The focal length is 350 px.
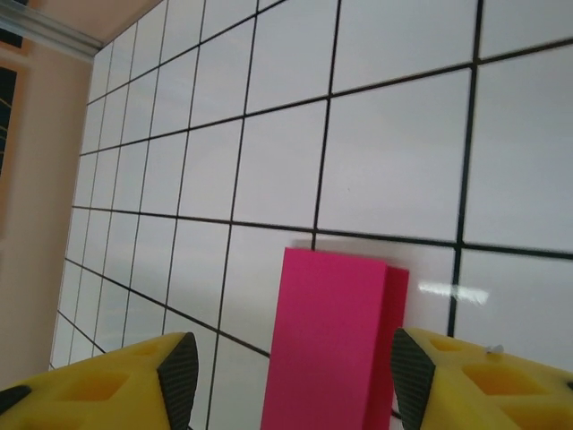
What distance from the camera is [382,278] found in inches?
7.72

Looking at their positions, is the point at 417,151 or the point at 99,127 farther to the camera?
the point at 99,127

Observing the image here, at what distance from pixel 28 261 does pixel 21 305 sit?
0.082m

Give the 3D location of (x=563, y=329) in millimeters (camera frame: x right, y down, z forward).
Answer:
(122, 48, 154)

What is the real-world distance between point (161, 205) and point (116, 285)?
0.153 metres

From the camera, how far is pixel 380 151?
226mm

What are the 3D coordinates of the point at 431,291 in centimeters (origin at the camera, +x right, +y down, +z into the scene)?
(8.1, 4.0, 19.5)

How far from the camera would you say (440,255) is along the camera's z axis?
0.635ft

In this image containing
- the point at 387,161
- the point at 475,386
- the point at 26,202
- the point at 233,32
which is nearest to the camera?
the point at 475,386

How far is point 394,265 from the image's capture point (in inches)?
8.33

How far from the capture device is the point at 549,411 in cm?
5.7

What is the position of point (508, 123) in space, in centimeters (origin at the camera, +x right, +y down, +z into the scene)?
(11.2, -4.8, 17.7)

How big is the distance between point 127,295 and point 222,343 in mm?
211

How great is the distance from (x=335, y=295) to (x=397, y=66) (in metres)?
0.150

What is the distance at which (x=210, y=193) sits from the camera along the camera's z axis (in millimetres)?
353

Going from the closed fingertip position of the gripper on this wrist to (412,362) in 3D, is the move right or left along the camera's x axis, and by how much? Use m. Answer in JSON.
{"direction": "right", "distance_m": 0.026}

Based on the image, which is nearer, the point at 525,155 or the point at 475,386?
the point at 475,386

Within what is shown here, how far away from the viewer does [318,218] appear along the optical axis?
0.256m

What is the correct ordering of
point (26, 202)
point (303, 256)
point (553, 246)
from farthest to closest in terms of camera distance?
point (26, 202) > point (303, 256) > point (553, 246)

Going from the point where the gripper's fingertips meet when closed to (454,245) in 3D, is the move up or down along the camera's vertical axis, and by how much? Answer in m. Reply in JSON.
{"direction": "up", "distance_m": 0.020}

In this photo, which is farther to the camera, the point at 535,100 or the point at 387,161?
the point at 387,161

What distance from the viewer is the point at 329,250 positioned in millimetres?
245

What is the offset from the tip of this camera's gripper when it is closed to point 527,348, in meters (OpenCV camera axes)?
(0.110, 0.026, 0.069)

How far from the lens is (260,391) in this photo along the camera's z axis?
27.7cm

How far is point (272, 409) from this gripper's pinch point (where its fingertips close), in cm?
18.5

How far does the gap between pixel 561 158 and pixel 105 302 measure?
54.6 cm

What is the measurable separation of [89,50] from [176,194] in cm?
51.8
